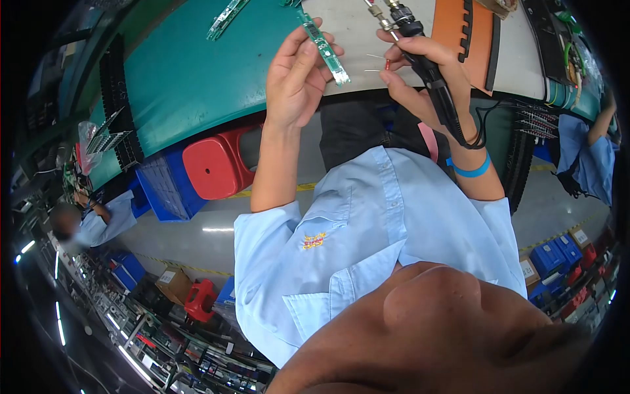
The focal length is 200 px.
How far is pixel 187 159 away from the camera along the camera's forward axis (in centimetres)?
71.6

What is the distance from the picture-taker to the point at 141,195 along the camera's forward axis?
1.00 m

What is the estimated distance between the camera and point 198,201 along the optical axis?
42.85 inches

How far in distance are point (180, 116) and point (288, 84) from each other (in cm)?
28.1

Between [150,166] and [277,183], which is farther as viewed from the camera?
[150,166]

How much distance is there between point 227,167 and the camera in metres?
0.73

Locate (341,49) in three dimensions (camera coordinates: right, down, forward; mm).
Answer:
(24, -164, 186)

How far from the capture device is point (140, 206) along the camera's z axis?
1074 millimetres

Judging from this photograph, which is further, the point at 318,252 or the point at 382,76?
the point at 318,252

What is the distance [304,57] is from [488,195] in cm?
36.3

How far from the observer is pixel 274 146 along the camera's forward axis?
28.0cm

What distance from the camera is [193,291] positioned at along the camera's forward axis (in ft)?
6.06

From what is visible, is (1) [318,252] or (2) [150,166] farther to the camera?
(2) [150,166]

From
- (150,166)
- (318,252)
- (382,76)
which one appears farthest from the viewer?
(150,166)

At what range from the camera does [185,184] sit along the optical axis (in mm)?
1014

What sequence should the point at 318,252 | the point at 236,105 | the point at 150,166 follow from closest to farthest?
the point at 318,252
the point at 236,105
the point at 150,166

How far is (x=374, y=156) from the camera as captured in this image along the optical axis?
0.40 m

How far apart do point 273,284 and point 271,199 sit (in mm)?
162

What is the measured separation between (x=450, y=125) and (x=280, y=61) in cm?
20.5

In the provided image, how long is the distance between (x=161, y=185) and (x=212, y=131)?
21.52 inches

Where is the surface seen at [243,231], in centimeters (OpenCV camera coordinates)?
(-14.0, 6.7, 34.5)

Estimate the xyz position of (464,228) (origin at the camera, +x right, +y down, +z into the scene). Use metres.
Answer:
(0.209, 0.050, 0.237)

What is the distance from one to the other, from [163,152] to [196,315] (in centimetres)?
184.3
